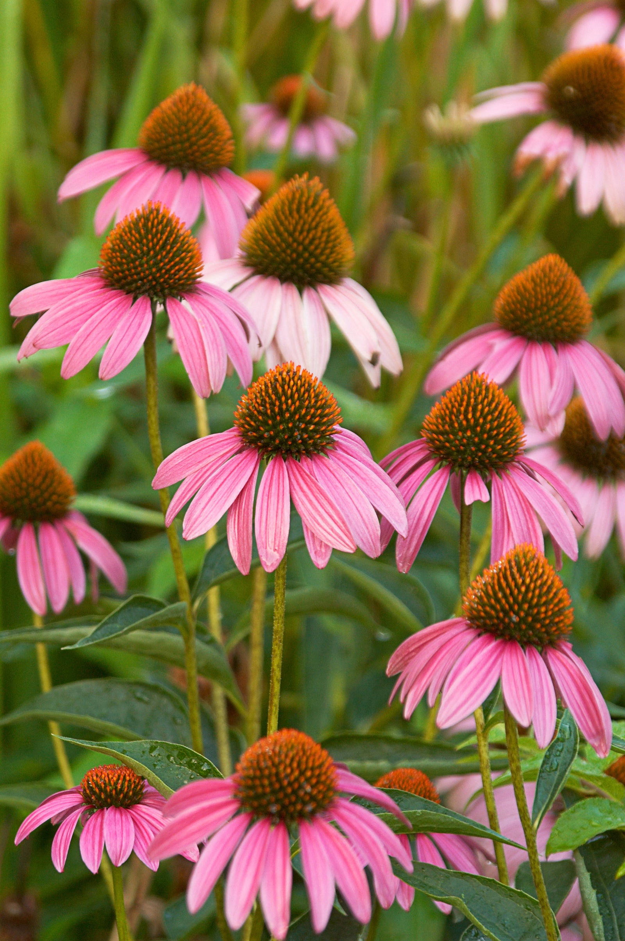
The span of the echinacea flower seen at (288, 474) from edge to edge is 7cm.
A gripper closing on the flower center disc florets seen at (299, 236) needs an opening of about 4cm.
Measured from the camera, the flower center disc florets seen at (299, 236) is 51cm away.
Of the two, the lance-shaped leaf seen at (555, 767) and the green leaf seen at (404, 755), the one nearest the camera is the lance-shaped leaf.
